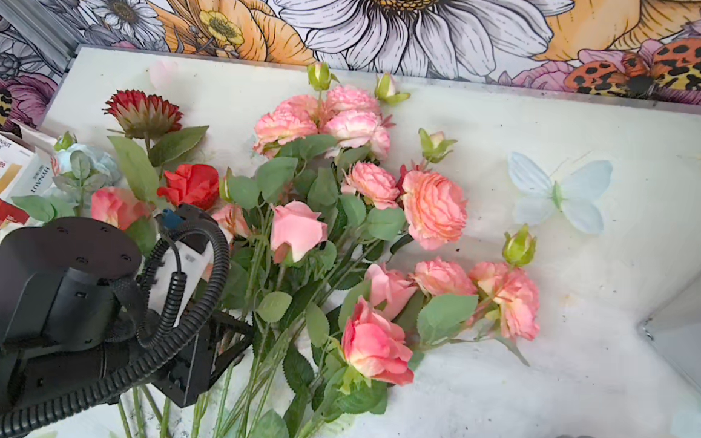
Input: Estimate depth: point 640,220. Use mm. Format: JSON
Output: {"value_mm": 425}
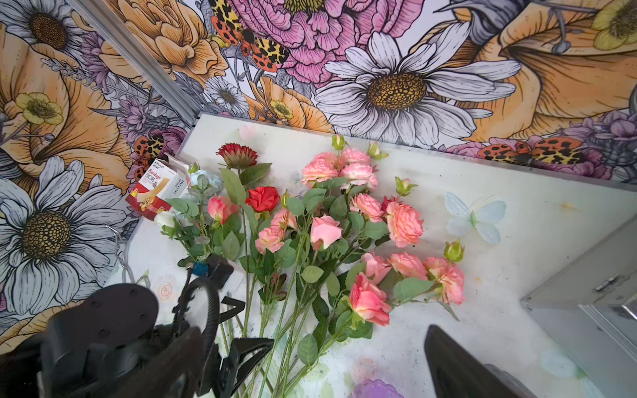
Input: Estimate depth: point 191,178. Use mm. Format: JSON
Output: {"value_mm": 539}
